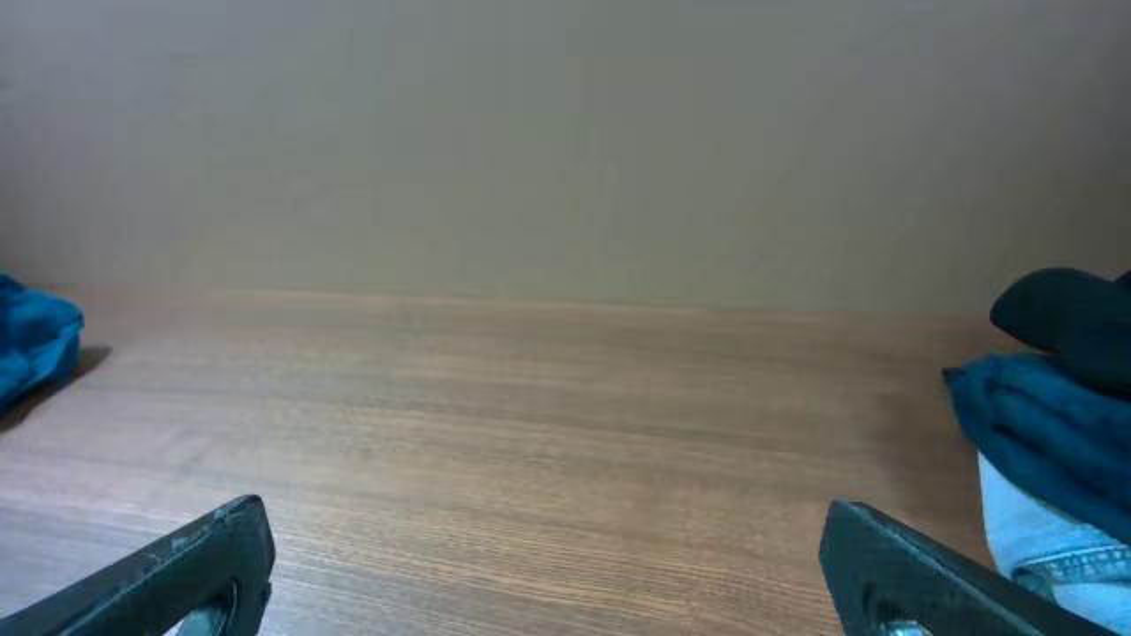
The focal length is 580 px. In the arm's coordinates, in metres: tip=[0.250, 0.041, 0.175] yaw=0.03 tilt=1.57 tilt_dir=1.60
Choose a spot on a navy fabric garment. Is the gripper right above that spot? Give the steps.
Navy fabric garment: pixel (1047, 426)
Spot straight below the gripper: below the picture
Gap right in the picture ≈ 0.241 m
Gap up in the picture ≈ 0.168 m
Picture right, in the arm's axes = (cos(yaw), sin(yaw)) = (cos(0.03), sin(0.03)) = (1.000, 0.030)
Picture up, in the arm's axes = (-sin(yaw), cos(yaw)) = (-0.030, 1.000)
Move = gap right × picture right + gap up × picture up = 0.241 × (1.000, 0.030) + 0.168 × (-0.030, 1.000) = (0.236, 0.175) m
Goal = tip + move = (0.250, 0.041) + (0.236, 0.175) = (0.486, 0.216) m
Length of the move = √(0.236² + 0.175²) = 0.294 m
Lined up (within 0.02 m)? 0.294 ≥ 0.02, so no
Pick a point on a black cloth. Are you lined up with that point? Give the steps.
Black cloth: pixel (1062, 310)
Spot straight below the gripper: below the picture
Gap right in the picture ≈ 0.289 m
Gap up in the picture ≈ 0.232 m
Picture right, in the arm's axes = (cos(yaw), sin(yaw)) = (cos(0.03), sin(0.03)) = (1.000, 0.030)
Picture up, in the arm's axes = (-sin(yaw), cos(yaw)) = (-0.030, 1.000)
Move = gap right × picture right + gap up × picture up = 0.289 × (1.000, 0.030) + 0.232 × (-0.030, 1.000) = (0.282, 0.241) m
Goal = tip + move = (0.250, 0.041) + (0.282, 0.241) = (0.532, 0.282) m
Length of the move = √(0.282² + 0.241²) = 0.371 m
Lined up (within 0.02 m)? 0.371 ≥ 0.02, so no
